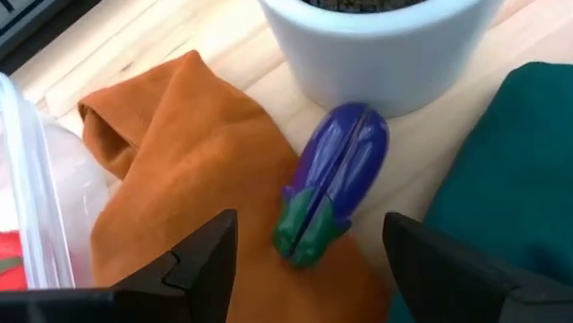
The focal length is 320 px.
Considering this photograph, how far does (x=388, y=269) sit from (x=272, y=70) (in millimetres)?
121

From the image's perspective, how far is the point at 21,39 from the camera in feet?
0.748

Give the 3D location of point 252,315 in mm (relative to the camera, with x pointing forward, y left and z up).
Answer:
(116, 12, -56)

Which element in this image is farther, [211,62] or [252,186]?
[211,62]

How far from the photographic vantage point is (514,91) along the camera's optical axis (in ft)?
0.444

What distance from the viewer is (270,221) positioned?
134 mm

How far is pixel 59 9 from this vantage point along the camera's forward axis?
0.226 metres

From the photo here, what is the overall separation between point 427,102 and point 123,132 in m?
0.145

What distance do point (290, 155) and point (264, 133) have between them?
0.016 meters

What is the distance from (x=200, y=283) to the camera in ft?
0.218

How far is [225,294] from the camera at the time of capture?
0.290 ft

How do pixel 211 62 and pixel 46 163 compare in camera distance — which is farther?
pixel 211 62

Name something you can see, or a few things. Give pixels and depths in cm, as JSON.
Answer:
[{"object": "orange cloth", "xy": [210, 158], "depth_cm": 13.4}, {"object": "white plant pot", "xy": [380, 48], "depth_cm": 10.7}]

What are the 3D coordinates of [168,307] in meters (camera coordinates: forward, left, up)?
(0.051, 0.019, -0.024)

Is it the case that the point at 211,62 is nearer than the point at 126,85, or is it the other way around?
the point at 126,85

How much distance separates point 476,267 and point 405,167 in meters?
0.091

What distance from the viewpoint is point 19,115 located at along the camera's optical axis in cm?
13.5

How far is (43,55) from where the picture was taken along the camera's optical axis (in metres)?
0.236
